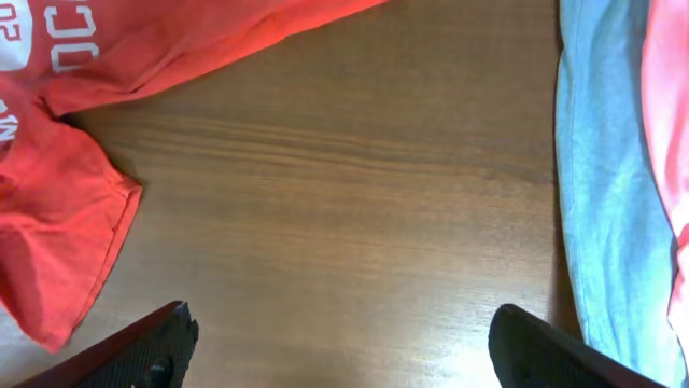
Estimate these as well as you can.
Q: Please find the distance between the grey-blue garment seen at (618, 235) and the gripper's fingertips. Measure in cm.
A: about 32.7 centimeters
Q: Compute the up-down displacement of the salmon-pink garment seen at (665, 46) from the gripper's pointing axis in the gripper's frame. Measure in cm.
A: up by 6.2 centimeters
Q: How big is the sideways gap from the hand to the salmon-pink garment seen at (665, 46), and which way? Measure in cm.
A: right by 27.4 centimeters
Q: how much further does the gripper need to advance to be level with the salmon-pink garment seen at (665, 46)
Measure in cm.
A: about 25.0 centimeters
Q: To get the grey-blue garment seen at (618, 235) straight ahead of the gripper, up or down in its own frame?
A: down
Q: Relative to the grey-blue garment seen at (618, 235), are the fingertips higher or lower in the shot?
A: lower
